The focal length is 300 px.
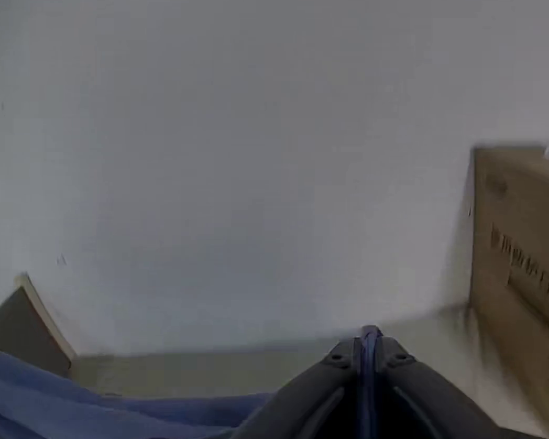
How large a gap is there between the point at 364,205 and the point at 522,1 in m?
0.65

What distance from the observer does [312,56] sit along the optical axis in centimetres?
55.8

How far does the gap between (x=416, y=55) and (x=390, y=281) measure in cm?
57.2

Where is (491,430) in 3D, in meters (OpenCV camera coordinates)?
(0.044, 0.049, 0.042)

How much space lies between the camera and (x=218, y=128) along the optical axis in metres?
0.65

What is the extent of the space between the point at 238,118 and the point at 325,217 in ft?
0.99

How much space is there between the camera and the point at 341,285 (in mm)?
768

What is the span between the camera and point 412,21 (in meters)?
0.49

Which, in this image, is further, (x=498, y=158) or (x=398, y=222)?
(x=398, y=222)

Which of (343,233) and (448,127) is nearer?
(448,127)

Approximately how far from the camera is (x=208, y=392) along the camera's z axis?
720 millimetres

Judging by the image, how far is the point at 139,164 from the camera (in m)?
0.70

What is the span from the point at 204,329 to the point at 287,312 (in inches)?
10.88

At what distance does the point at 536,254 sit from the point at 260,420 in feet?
1.97

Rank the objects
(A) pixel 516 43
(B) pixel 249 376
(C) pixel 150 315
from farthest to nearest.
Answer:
(C) pixel 150 315, (B) pixel 249 376, (A) pixel 516 43

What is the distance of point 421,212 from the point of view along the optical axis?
661 millimetres

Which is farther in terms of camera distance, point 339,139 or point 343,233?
point 343,233

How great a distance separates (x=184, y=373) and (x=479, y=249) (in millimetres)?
916

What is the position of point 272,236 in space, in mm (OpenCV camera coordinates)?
(-6, 40, 733)

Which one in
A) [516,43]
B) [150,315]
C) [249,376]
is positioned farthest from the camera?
[150,315]

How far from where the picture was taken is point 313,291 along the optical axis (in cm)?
78.4

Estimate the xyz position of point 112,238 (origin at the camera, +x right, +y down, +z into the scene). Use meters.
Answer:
(-0.475, 0.052, 0.802)

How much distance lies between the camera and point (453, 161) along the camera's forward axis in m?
0.60
